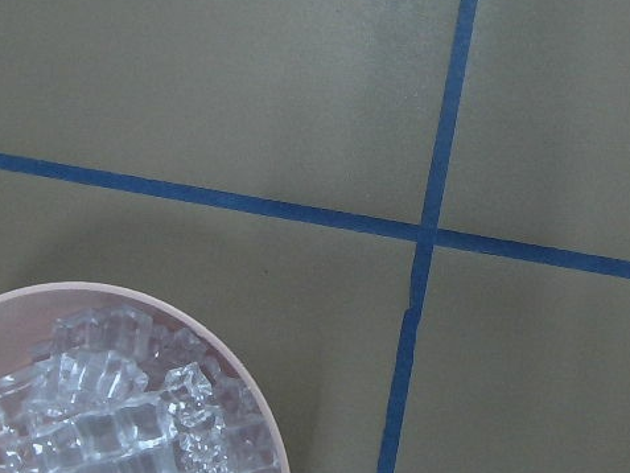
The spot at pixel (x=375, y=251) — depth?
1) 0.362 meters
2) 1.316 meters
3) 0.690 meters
1
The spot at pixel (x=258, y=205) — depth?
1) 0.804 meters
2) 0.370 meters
2
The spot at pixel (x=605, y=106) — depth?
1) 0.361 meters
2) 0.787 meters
1
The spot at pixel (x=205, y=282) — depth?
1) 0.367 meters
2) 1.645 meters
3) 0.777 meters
1
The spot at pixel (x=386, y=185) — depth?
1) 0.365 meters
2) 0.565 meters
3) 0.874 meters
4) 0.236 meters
1
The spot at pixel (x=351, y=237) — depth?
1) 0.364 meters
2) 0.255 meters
1
